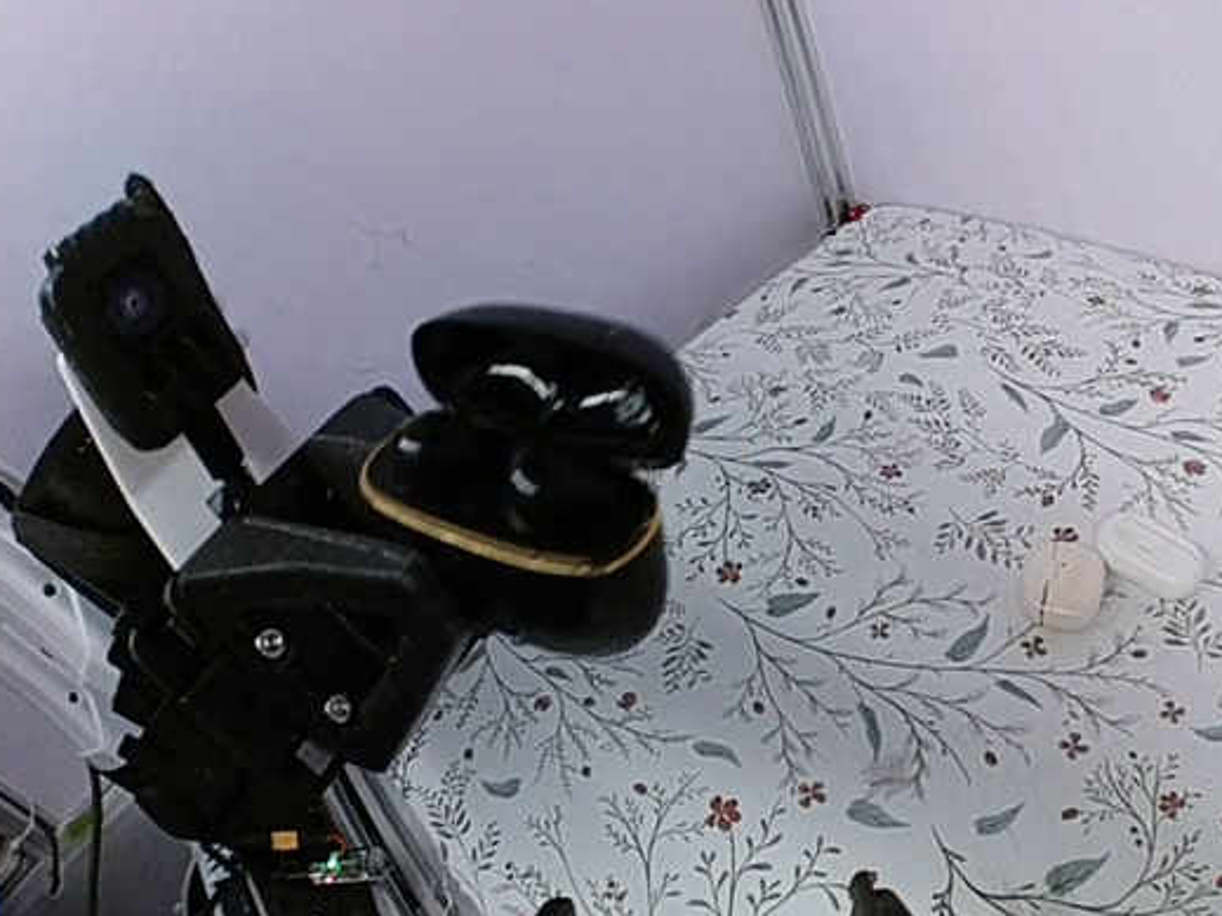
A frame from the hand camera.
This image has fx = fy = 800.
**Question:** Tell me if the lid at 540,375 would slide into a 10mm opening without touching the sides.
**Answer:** No.

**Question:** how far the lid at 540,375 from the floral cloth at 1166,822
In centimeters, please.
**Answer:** They're about 34.4cm apart.

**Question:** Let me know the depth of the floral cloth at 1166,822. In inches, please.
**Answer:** I'd say 12.2in.

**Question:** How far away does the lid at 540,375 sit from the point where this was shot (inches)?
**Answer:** Estimated at 4.7in.

